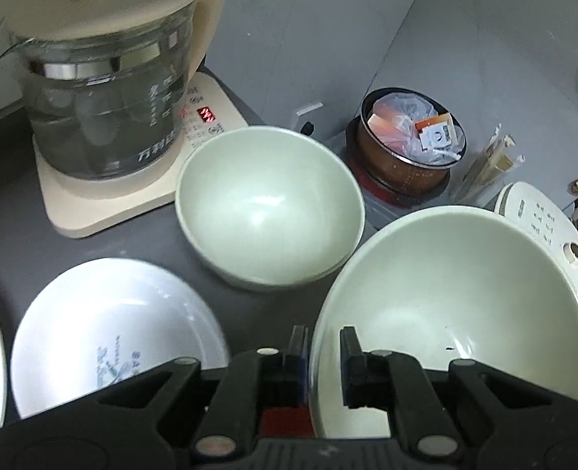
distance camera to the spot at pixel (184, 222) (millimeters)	268
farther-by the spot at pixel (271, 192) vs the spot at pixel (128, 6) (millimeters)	166
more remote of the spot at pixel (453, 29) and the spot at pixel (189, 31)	spot at pixel (453, 29)
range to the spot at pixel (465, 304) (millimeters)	195
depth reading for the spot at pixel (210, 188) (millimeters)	329
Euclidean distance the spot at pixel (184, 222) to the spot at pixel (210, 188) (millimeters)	69
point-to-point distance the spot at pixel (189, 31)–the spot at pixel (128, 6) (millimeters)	68
